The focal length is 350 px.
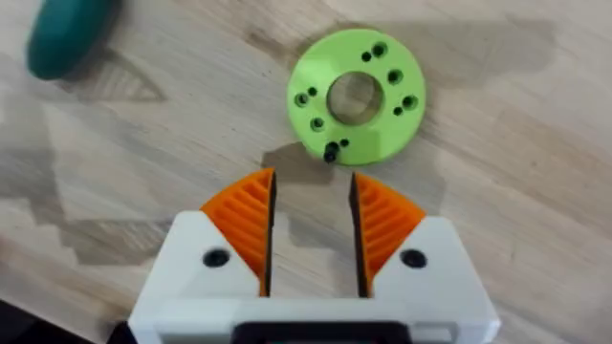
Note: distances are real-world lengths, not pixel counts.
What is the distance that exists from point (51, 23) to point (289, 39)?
0.150 metres

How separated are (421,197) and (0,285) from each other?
386mm

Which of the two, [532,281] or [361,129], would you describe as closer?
[361,129]

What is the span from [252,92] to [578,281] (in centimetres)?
28.9

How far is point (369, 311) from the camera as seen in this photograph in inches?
4.25

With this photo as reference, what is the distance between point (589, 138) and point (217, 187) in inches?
10.63

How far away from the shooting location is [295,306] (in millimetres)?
109

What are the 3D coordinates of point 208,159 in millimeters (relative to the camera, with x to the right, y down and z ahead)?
(-78, -6, 269)

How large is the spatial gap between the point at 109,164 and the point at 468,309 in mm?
271

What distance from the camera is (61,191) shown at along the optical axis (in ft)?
0.948

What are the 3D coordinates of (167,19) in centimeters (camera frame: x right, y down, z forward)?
(-9.9, -10.3, 24.3)

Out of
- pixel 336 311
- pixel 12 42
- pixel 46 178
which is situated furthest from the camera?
pixel 46 178

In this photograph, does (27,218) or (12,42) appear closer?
(12,42)

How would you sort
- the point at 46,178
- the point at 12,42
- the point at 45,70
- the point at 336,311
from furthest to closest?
1. the point at 46,178
2. the point at 12,42
3. the point at 45,70
4. the point at 336,311

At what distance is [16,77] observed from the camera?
0.865 ft

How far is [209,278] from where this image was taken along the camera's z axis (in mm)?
125

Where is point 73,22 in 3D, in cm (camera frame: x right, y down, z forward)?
(-15.0, -9.2, 22.0)

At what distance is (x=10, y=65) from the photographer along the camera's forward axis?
10.28 inches

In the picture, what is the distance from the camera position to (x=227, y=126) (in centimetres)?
26.0

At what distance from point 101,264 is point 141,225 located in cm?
5.8

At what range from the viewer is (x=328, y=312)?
106mm

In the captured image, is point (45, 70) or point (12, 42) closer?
point (45, 70)

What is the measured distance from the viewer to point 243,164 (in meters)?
0.267
